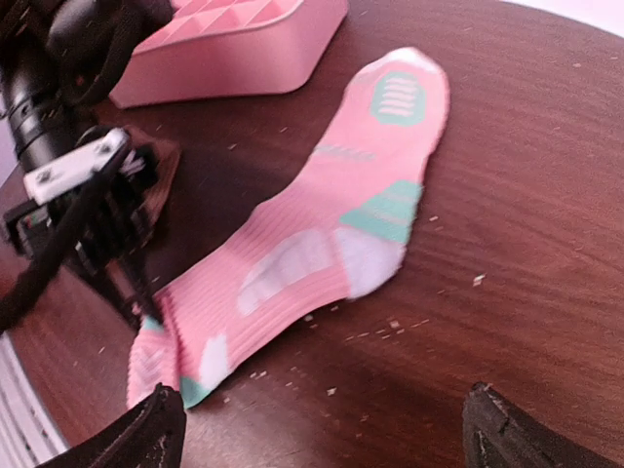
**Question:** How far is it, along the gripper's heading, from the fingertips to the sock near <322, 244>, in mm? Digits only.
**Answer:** 111

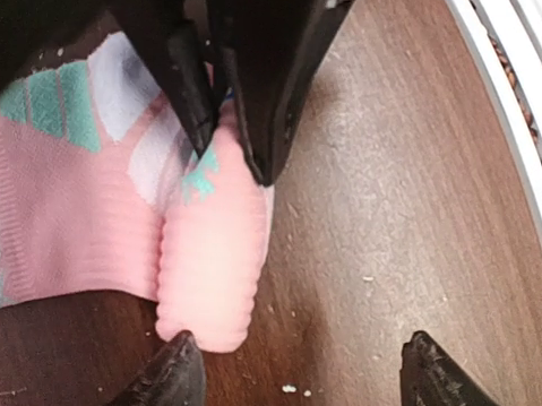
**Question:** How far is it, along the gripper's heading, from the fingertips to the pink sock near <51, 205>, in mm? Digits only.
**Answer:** 39

